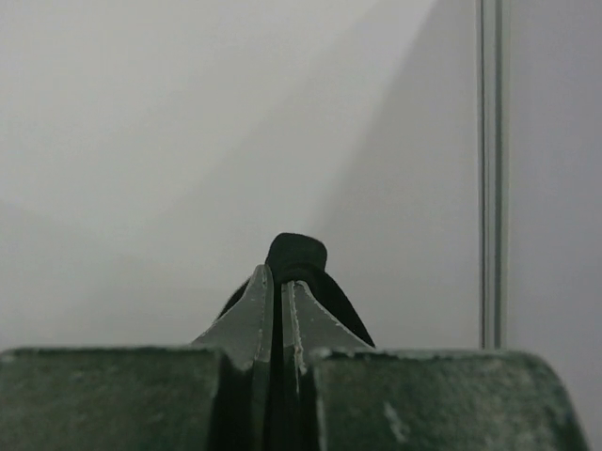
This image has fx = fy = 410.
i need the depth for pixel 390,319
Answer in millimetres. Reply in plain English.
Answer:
Pixel 390,319 has a depth from the camera of 658mm.
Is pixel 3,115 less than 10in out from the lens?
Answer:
Nope
